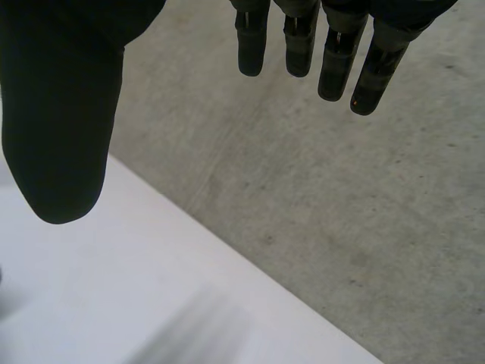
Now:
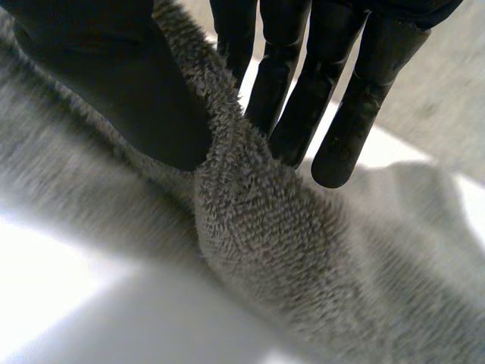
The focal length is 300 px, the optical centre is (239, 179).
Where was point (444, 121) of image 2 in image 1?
[279, 250]
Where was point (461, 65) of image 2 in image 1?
[288, 209]
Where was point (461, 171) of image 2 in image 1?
[292, 290]
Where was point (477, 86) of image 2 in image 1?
[299, 226]
